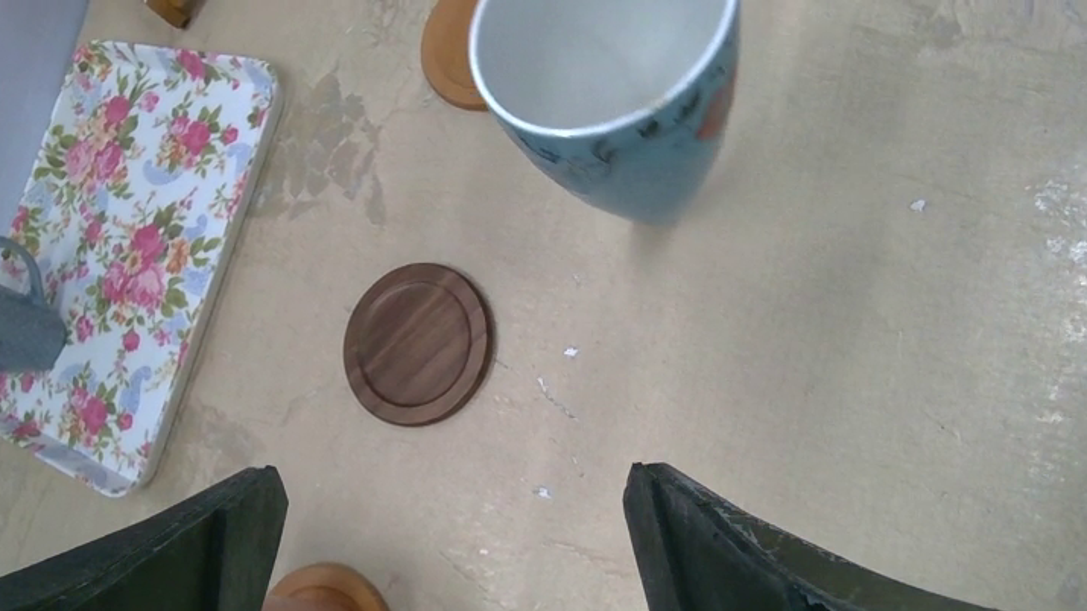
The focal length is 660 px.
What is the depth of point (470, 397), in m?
0.34
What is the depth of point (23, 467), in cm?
46.7
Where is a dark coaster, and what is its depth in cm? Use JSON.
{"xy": [417, 341], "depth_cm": 35.5}
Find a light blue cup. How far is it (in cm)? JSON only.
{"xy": [604, 75], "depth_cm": 26.2}
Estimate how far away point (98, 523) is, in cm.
43.1
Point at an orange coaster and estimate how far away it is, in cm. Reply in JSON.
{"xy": [443, 46], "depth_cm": 37.9}
